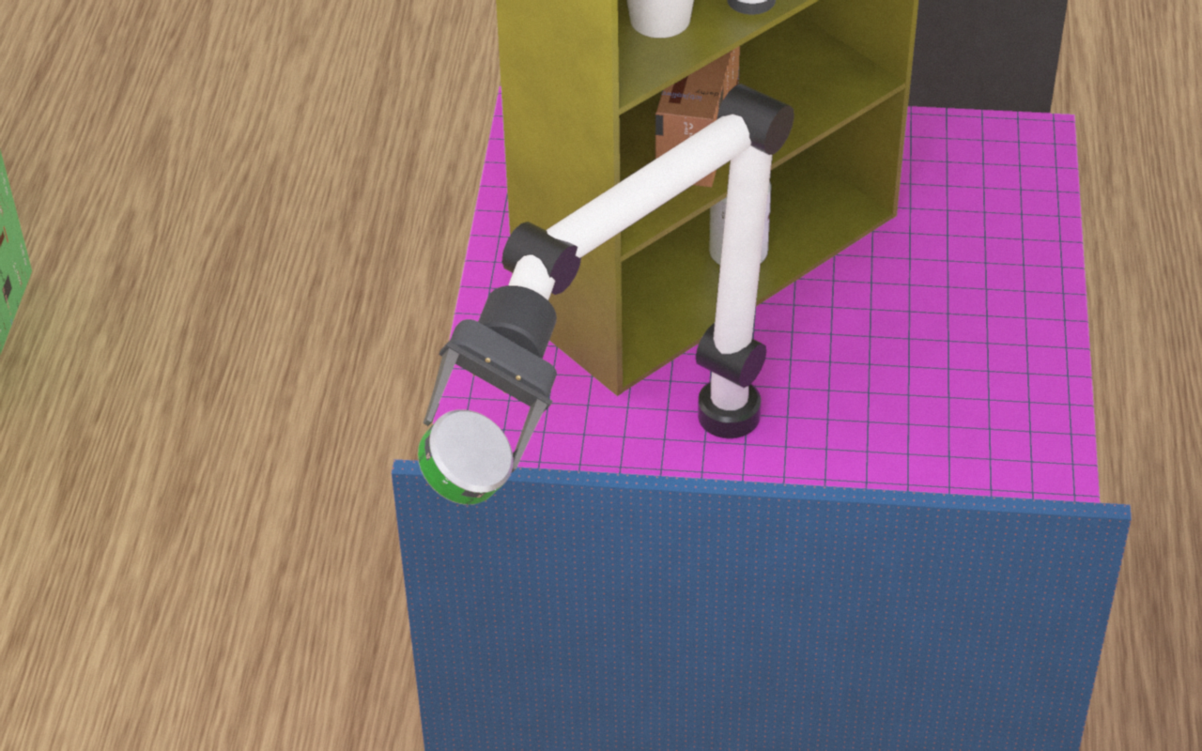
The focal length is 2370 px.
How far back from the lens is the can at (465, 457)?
2.17 m
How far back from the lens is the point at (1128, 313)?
4.02 m
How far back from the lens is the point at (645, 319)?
2.79 m
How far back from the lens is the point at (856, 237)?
2.88 m
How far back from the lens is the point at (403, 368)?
3.96 m
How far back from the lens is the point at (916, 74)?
3.42 m
